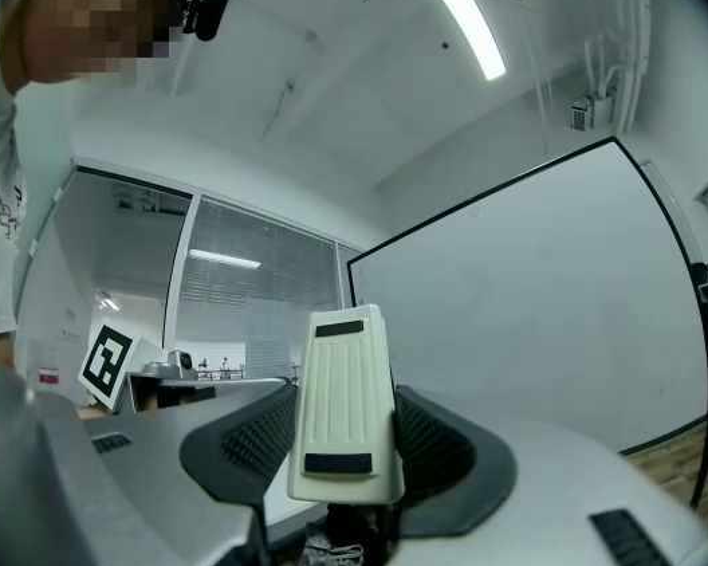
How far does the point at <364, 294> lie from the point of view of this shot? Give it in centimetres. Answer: 88.3 centimetres.
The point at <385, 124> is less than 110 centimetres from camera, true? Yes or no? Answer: No.
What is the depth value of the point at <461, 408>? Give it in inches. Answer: 21.0 inches.
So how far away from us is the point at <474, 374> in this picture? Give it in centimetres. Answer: 53.7 centimetres.
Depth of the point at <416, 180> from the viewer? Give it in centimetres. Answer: 263.6 centimetres.
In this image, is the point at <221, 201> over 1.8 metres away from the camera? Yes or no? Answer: No.
